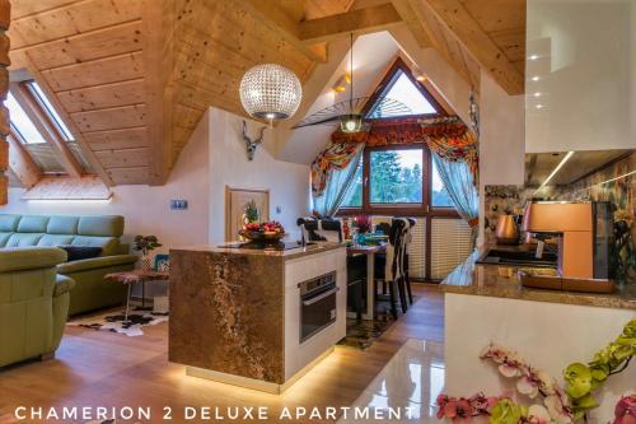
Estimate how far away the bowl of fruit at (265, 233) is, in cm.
318.6
